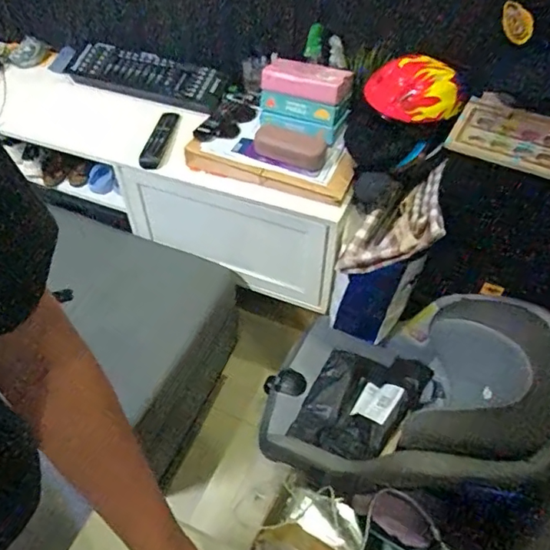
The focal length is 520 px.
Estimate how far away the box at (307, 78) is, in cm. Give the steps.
Opposite edges: (262, 70), (351, 90)
True span ≈ 20.5 cm
Span in the image = √((351 - 262)² + (90 - 70)²) = 91 px
Depth = focal length × true span / span in the image = 520 × 20.5 / 91 = 117.1 cm
